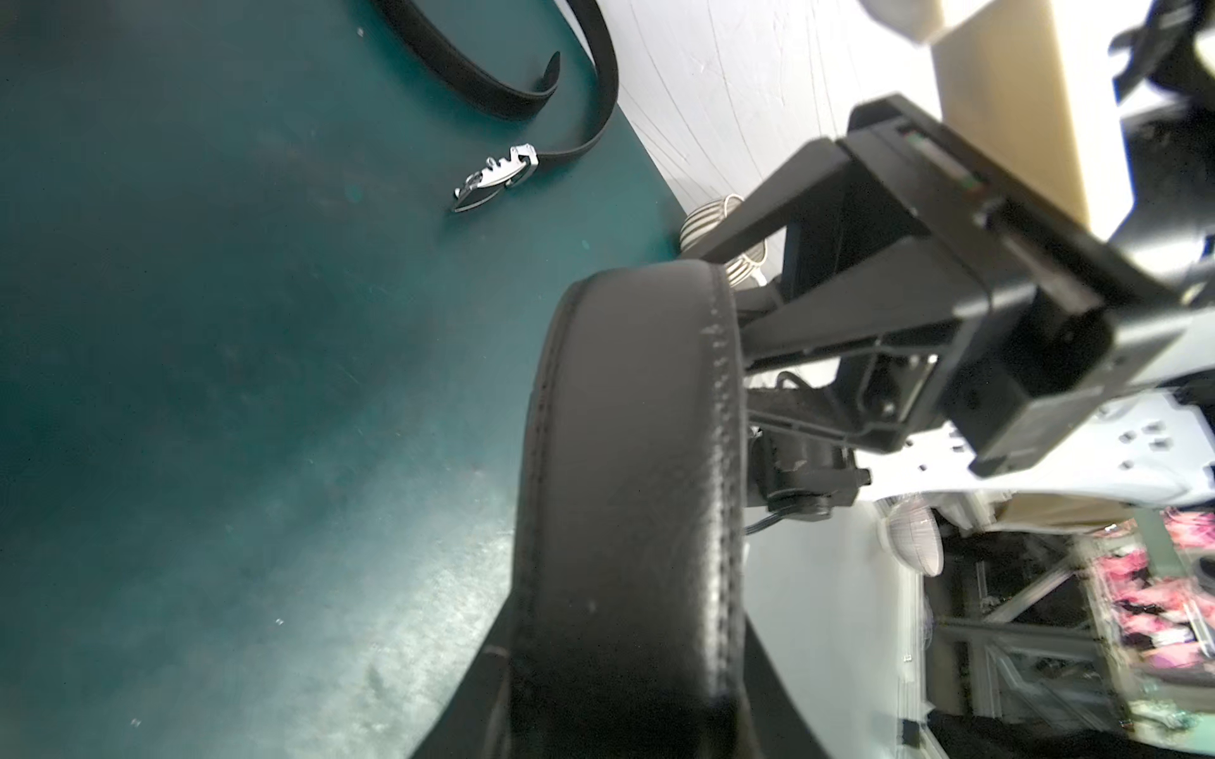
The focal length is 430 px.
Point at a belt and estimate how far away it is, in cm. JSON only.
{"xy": [512, 104], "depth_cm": 38.4}
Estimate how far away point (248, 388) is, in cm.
22.3
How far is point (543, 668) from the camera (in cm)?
6.3
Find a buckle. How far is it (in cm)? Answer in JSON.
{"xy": [504, 172], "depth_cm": 33.8}
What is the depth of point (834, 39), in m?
0.45
